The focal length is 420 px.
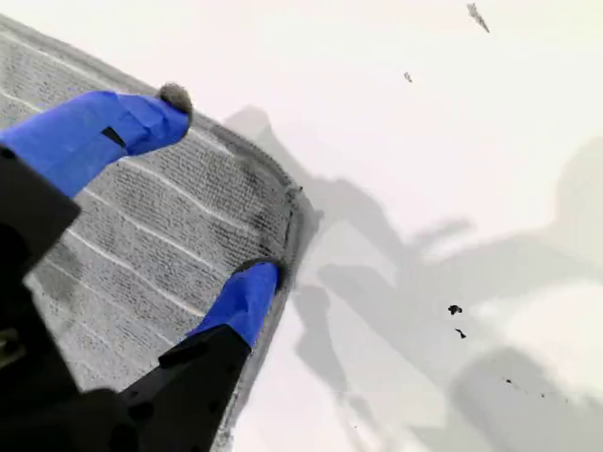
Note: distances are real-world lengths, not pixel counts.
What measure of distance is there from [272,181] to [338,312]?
55 millimetres

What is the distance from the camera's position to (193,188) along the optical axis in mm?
175

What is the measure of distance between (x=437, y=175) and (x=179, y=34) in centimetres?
11.0

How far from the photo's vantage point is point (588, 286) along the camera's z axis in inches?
4.81

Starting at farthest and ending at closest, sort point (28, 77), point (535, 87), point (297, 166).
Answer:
1. point (28, 77)
2. point (297, 166)
3. point (535, 87)

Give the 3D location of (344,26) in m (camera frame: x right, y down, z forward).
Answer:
(0.012, -0.062, 0.134)

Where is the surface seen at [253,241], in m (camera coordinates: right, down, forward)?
(-0.020, 0.006, 0.168)

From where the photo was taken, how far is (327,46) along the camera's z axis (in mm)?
138

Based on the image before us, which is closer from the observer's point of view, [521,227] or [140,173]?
[521,227]

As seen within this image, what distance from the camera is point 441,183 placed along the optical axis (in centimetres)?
13.3

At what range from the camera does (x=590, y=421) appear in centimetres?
13.0

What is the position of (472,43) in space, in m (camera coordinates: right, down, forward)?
(0.046, -0.050, 0.119)

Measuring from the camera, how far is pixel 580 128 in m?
0.113

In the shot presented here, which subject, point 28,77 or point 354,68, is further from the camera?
point 28,77

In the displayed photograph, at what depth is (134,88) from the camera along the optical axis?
0.177 m

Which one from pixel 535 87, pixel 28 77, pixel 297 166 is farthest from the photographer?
pixel 28 77

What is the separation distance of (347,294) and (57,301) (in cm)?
17.0

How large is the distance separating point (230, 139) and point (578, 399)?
5.71 inches

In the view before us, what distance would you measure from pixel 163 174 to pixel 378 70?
0.099 m

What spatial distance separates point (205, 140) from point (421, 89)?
8.4cm

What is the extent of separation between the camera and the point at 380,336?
154mm

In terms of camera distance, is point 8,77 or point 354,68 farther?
point 8,77

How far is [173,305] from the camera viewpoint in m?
0.193
